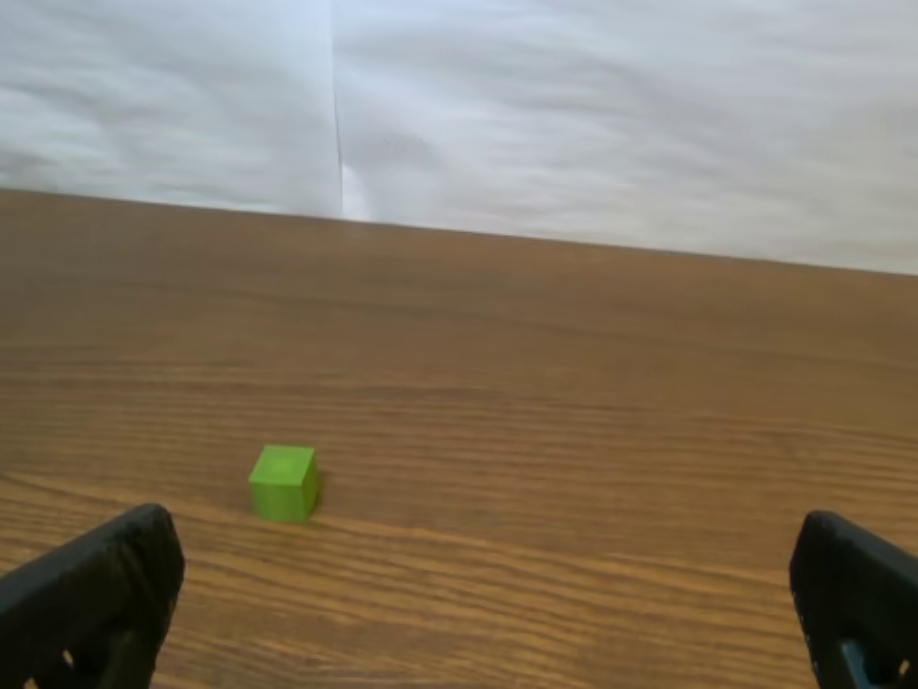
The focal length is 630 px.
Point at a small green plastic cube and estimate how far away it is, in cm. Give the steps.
Position in the image: (284, 479)
Edge pixels: (284, 446), (284, 519)
Size in the image = 519 - 446 = 73 px
Physical size ≈ 3.6 cm
Distance from the camera = focal length * physical size / size in the image = 630 * 3.6 / 73 = 31.1 cm
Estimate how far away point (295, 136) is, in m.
0.61
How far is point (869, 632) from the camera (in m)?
0.08
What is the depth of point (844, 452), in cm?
38.5
